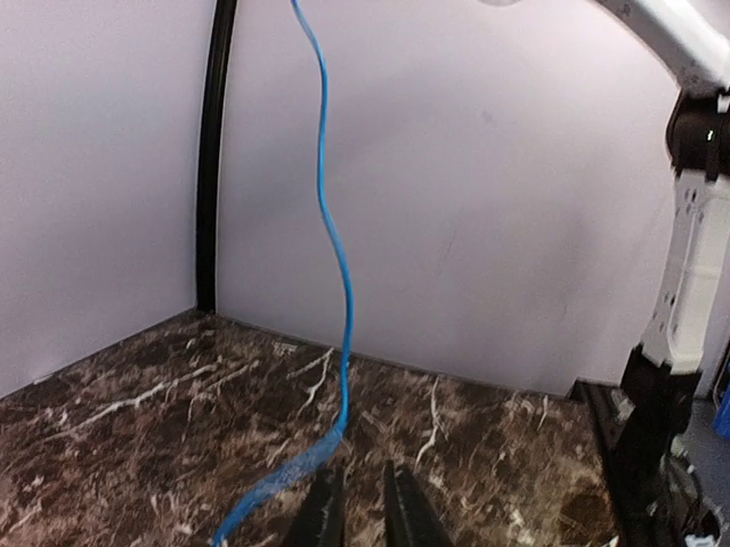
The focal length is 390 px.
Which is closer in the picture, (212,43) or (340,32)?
(340,32)

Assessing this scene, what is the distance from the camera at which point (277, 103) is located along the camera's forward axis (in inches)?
25.34

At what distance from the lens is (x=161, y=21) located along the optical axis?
0.51 meters

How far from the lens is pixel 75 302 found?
1.594 ft

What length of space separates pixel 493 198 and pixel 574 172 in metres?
0.13

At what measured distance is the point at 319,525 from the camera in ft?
0.21

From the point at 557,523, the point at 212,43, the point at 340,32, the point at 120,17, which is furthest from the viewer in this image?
the point at 212,43

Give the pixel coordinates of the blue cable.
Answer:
(347, 343)

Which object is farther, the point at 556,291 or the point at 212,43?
the point at 212,43

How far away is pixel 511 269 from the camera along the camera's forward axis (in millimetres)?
574

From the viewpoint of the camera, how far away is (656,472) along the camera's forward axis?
0.31 m

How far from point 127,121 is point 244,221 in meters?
0.29

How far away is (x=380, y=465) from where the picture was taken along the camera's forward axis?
0.38m

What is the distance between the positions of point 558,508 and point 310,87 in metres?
0.70

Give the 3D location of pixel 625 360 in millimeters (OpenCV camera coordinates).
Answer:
(449, 143, 534)

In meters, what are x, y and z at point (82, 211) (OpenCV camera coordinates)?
(-0.402, -0.094, 0.475)

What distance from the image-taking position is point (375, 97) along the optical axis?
0.58 meters

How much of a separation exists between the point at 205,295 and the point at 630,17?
0.82 metres
